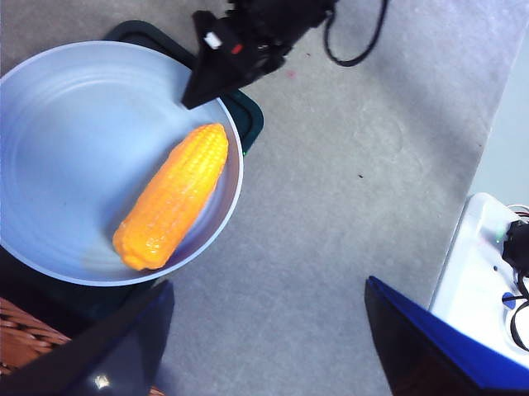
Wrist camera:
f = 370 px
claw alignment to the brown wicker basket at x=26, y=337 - 0.149 metres to the left / 0.088 metres down
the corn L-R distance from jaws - 0.076 metres to the left
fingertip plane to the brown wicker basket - 0.079 metres
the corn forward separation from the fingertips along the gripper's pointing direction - 0.167 metres
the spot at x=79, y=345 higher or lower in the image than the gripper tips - lower
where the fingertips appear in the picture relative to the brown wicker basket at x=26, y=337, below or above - above
